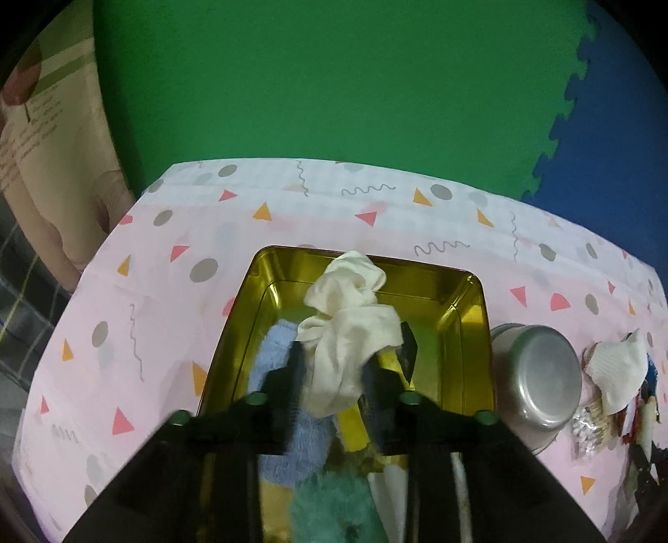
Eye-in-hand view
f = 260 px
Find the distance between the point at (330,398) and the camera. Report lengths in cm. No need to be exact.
Its depth is about 11 cm.
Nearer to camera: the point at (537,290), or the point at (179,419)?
The point at (179,419) is nearer.
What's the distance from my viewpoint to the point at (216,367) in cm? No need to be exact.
14 cm from the camera.
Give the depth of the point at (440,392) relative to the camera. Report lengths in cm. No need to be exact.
The point at (440,392) sits about 17 cm away.
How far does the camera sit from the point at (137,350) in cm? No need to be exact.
About 19 cm from the camera.
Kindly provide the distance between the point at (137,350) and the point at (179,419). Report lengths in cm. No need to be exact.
Around 18 cm.
